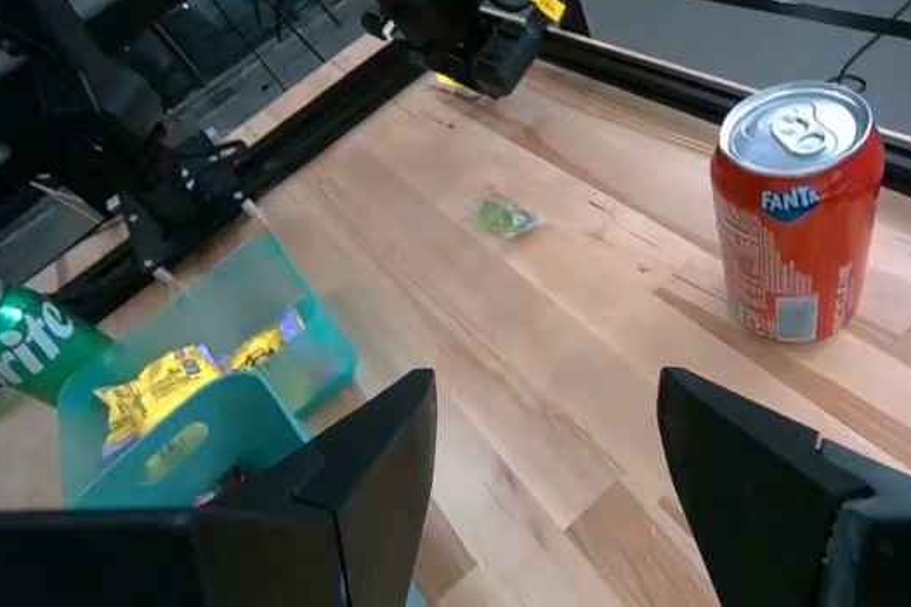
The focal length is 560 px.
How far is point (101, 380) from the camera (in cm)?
40.8
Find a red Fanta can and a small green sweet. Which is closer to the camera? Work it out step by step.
Red Fanta can: pixel (797, 208), depth ≈ 21.8 cm
Small green sweet: pixel (504, 217), depth ≈ 43.9 cm
Depths: 21.8 < 43.9
Closer: red Fanta can
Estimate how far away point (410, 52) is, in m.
0.46
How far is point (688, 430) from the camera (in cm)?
9.1
